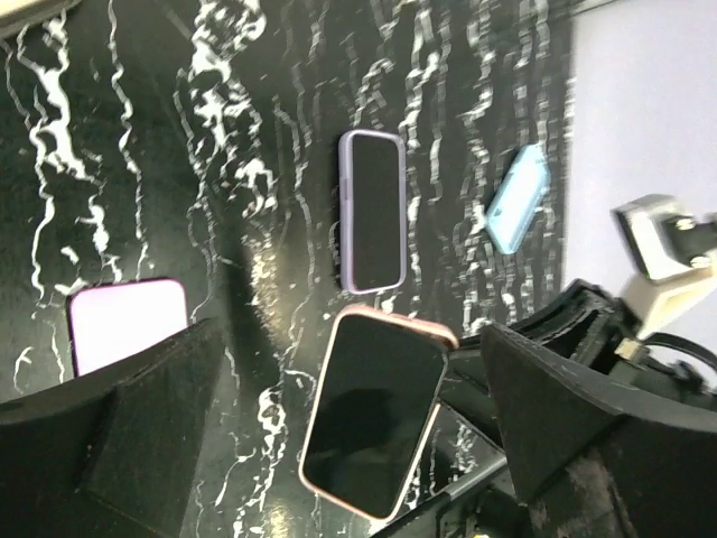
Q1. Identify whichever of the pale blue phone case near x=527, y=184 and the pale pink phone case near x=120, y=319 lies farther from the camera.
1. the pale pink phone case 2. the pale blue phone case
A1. 2.

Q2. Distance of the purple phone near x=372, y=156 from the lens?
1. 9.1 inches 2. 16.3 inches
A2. 2.

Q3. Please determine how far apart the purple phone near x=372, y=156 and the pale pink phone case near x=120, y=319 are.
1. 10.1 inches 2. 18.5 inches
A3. 1.

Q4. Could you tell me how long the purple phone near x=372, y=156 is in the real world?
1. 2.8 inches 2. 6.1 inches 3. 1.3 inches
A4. 2.

